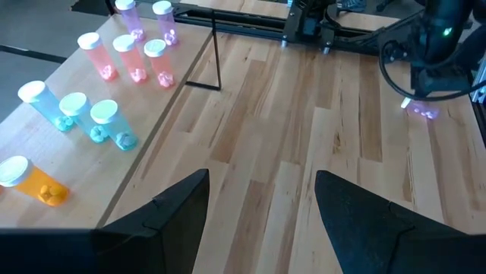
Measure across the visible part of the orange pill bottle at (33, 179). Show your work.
True size ≈ 2.5 cm
Endpoints: (28, 195), (38, 168)
Apparent size = √((38 − 28)² + (195 − 168)²) = 29 px
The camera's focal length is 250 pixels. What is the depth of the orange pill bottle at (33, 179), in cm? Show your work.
Depth = focal length × true size ÷ apparent size = 250 × 2.5 ÷ 29 = 21.6 cm
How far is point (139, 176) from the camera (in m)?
0.43
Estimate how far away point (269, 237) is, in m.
0.37
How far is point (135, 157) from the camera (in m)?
0.28
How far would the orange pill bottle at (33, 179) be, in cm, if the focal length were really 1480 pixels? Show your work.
Depth = focal length × true size ÷ apparent size = 1480 × 2.5 ÷ 29 = 127.6 cm
